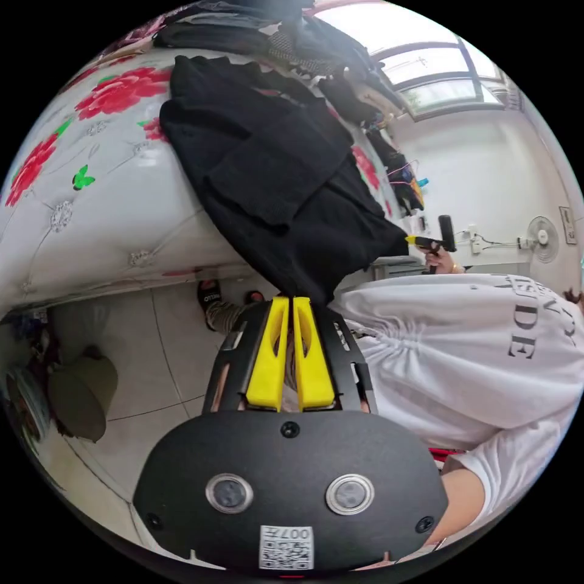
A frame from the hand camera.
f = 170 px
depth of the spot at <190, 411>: 0.787 meters
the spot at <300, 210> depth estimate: 0.267 meters
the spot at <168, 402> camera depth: 0.717 meters
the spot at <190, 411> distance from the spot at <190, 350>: 0.397 meters
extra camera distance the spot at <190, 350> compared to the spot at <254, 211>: 0.644 meters
